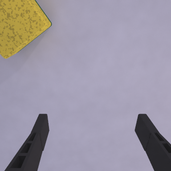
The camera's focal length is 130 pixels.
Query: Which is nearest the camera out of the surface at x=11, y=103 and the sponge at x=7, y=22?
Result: the sponge at x=7, y=22
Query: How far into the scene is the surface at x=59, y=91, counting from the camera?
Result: roughly 212 millimetres
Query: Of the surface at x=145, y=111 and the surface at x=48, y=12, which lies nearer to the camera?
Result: the surface at x=48, y=12
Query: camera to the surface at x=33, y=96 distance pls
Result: roughly 213 millimetres
